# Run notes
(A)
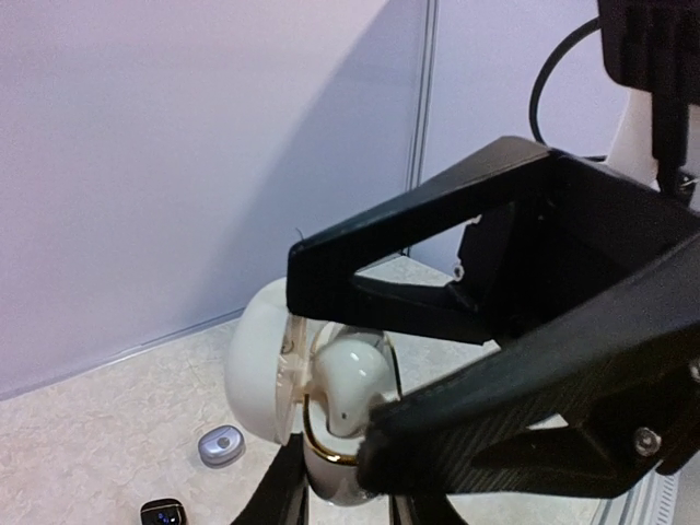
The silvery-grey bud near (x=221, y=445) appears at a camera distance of 41.3 cm.
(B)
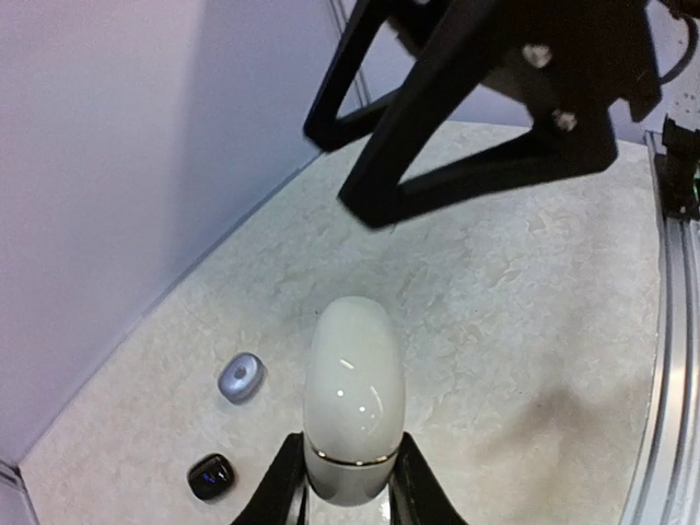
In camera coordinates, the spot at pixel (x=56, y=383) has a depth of 47.7 cm.
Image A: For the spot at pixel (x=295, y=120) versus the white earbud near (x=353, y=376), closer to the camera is the white earbud near (x=353, y=376).
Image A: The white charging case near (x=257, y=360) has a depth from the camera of 7.6 cm.
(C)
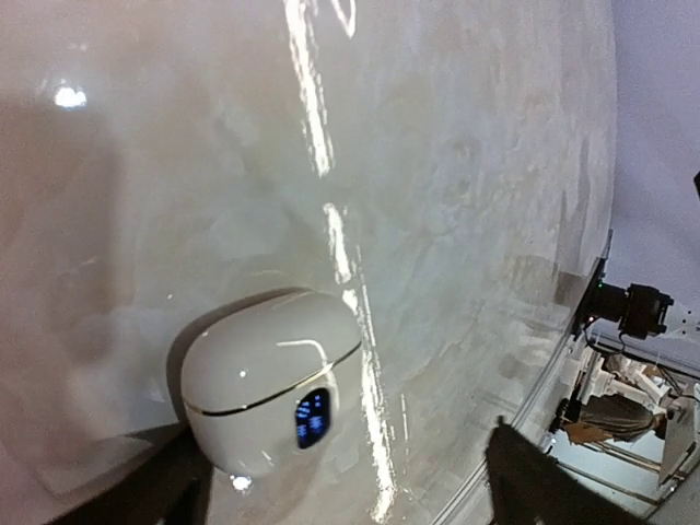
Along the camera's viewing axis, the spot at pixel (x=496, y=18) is 15.3 cm out.
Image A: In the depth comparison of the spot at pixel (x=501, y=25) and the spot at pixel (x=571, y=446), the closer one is the spot at pixel (x=571, y=446).
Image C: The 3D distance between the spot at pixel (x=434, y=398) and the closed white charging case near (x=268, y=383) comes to 14.3 cm.
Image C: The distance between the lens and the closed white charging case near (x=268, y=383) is 7.9 cm.
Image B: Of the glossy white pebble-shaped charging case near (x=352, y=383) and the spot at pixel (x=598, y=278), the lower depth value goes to the glossy white pebble-shaped charging case near (x=352, y=383).
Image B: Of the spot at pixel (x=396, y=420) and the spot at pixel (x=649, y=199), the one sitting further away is the spot at pixel (x=649, y=199).
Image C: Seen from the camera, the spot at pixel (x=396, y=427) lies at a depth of 17.2 cm.
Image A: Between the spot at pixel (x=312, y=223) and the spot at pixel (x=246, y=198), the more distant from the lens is the spot at pixel (x=312, y=223).
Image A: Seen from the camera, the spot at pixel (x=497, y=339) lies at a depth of 12.1 cm.
